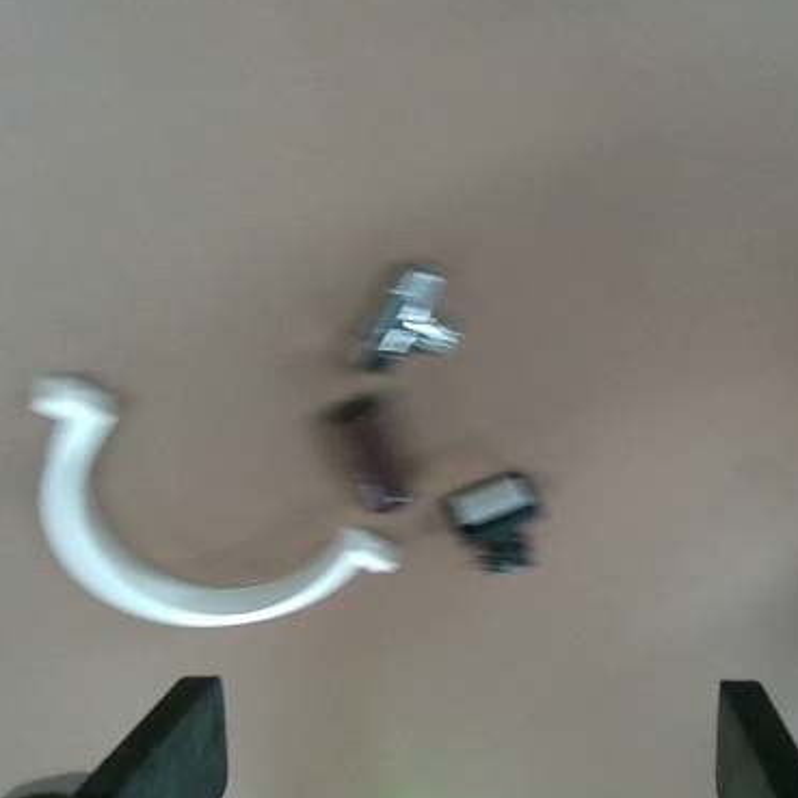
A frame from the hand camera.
Q1. to point at the white curved bracket how must the gripper move in left right and up down
A1. 202 millimeters left, 41 millimeters up

Q2. From the fingertips, how far forward (along the gripper axis) is the white curved bracket?
A2. roughly 239 millimeters

